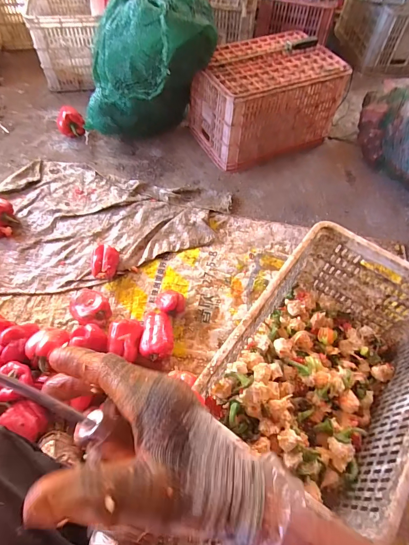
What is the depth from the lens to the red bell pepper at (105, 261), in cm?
98.5
